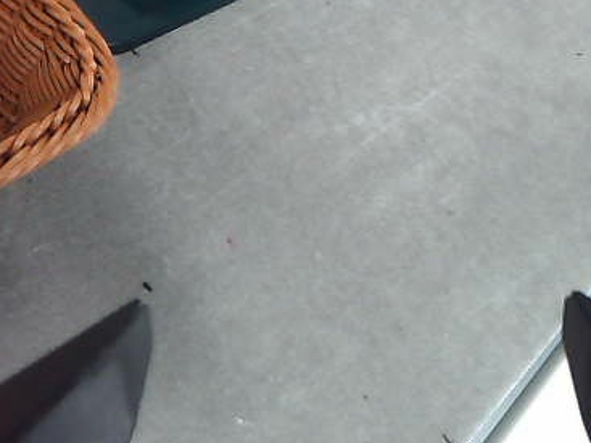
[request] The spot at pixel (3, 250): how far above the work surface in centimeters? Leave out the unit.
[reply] 0.0
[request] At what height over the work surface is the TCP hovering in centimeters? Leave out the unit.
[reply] 22.1
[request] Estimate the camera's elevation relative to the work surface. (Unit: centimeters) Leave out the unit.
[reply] 33.6
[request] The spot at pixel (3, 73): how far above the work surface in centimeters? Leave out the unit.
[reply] 1.9
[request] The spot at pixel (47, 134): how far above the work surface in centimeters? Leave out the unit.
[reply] 6.0
